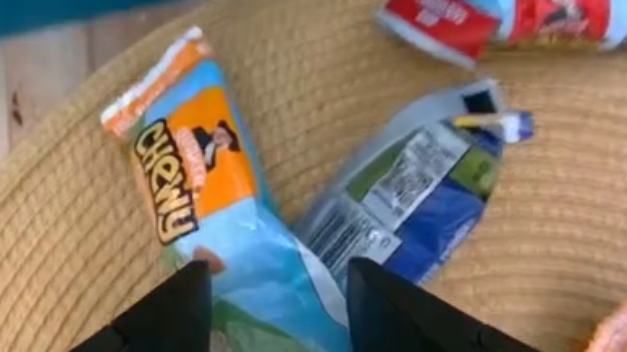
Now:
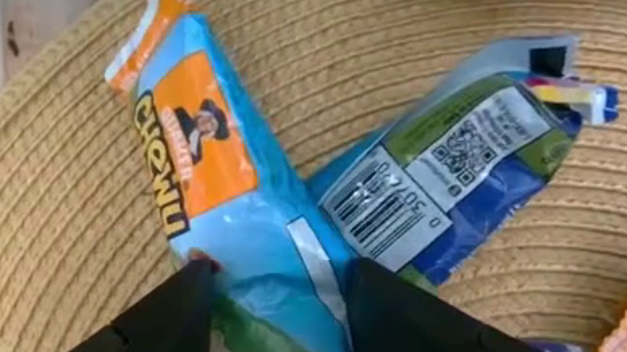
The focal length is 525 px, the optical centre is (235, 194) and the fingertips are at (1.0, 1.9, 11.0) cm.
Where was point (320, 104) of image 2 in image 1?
[299, 165]
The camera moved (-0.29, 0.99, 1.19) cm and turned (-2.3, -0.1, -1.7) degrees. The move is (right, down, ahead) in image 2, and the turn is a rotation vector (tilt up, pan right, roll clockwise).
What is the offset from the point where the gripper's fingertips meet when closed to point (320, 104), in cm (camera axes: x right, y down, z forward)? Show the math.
Match in image 1: (299, 165)
Lens distortion: small
Corrected for the turn = (299, 165) rotated by (2.3, 0.1, 1.7) degrees = (301, 146)
Parallax in y = 146 - 104 = 42 px
Pixels from centre = 146 - 194 = -48 px
Depth = (focal length * move down - pixels from centre * move ahead) / parallax = (525 * 0.99 - (-48) * 1.19) / 42 = (519.75 - (-57.12)) / 42 = 576.87 / 42 = 13.7 cm
Right of the camera = (x - centre x) * depth / focal length = (320 - 235) * 13.7 / 525 = 2.2 cm
Down from the camera = (y - centre y) * depth / focal length = (104 - 194) * 13.7 / 525 = -2.3 cm
Offset = (right, down, depth) - fingertips = (2.2, -2.3, 13.7) - (1.0, 1.9, 11.0) = (1.2, -4.2, 2.7) cm
If I closed now, would that point be between the fingertips? no
